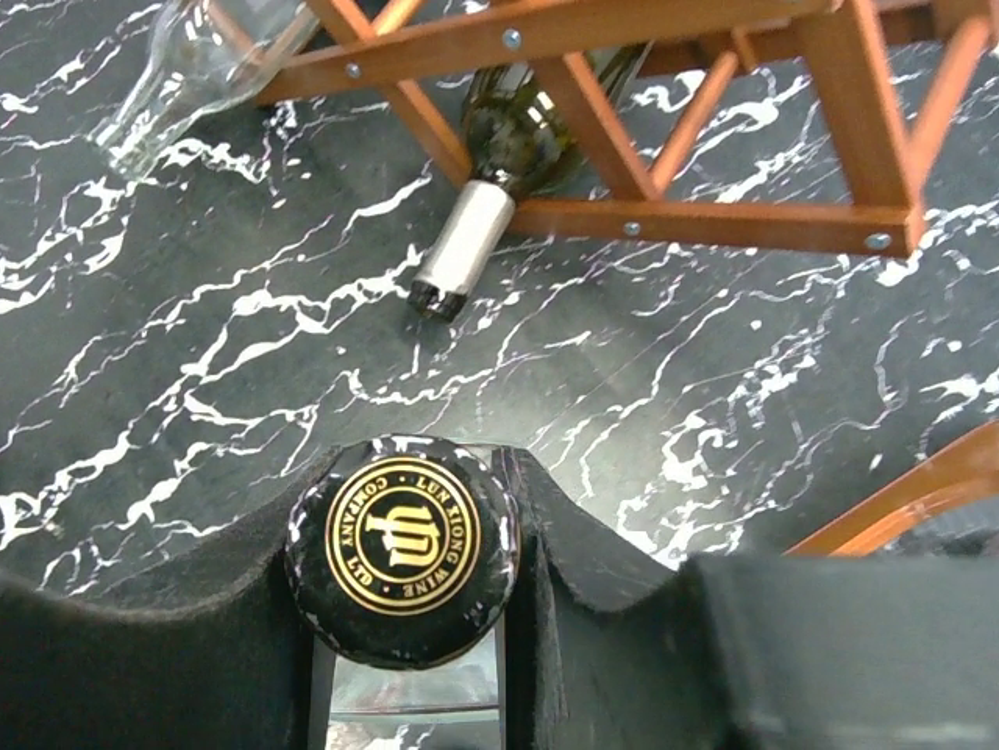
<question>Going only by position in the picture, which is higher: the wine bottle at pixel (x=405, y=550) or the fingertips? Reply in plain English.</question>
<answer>In the picture, the fingertips appear higher than the wine bottle at pixel (x=405, y=550).</answer>
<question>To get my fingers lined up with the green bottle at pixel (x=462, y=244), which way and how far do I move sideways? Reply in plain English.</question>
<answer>The TCP must translate sideways to align with the green bottle at pixel (x=462, y=244), by 1.0 centimetres to the right.</answer>
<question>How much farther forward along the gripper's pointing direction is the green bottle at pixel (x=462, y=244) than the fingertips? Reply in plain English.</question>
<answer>Moving straight along its axis, the tool tip reaches the level of the green bottle at pixel (x=462, y=244) after 18.4 centimetres.</answer>
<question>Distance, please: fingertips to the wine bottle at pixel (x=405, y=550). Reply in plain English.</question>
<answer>Distance from the claw tips to the wine bottle at pixel (x=405, y=550) is estimated at 6.2 centimetres.</answer>
